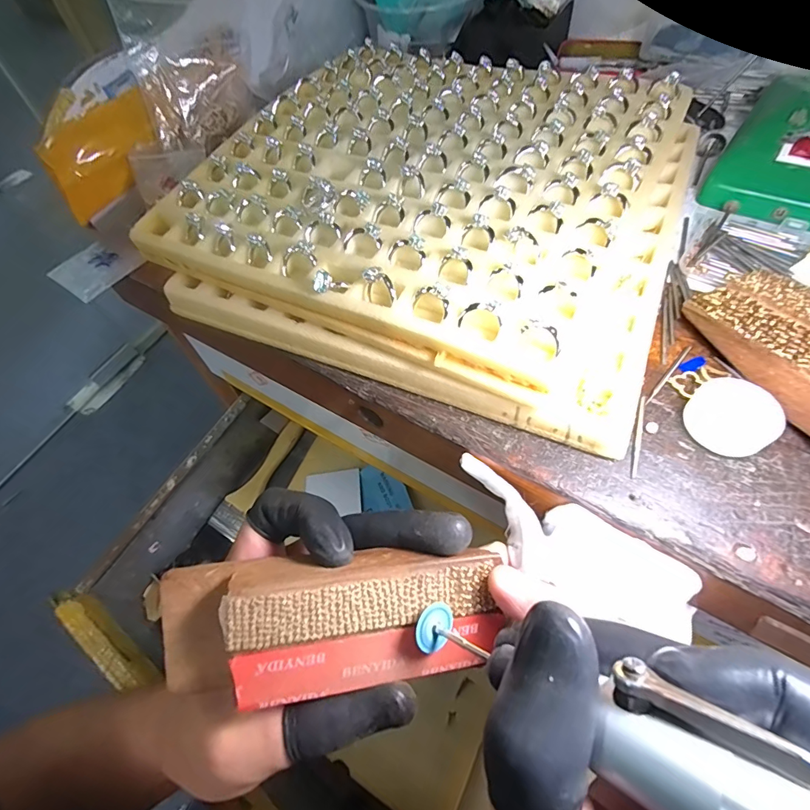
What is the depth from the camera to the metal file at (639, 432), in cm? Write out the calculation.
Edge pixels: (644, 396), (632, 478)
Actual size parallel to the image plane ≈ 3.7 cm
Size in pixels = √((644 − 632)² + (478 − 396)²) = 83 px
Focal length ≈ 430 px
Distance = focal length × actual size ÷ size in pixels = 430 × 3.7 ÷ 83 = 19.2 cm
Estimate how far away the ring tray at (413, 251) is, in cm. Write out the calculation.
Edge pixels: (133, 226), (650, 348)
Actual size parallel to the image plane ≈ 32.6 cm
Size in pixels = √((650 − 133)² + (348 − 226)²) = 531 px
Distance = focal length × actual size ÷ size in pixels = 430 × 32.6 ÷ 531 = 26.4 cm
